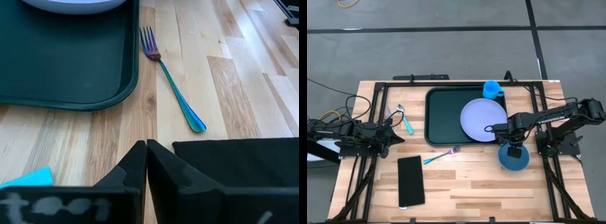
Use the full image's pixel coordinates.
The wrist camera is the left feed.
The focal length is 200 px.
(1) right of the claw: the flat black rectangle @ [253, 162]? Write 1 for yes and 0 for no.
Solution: 1
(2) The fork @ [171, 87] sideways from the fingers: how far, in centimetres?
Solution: 4.7 cm to the right
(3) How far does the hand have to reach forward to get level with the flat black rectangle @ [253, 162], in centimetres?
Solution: 9.3 cm
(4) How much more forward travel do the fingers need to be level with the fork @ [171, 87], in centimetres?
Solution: 18.2 cm
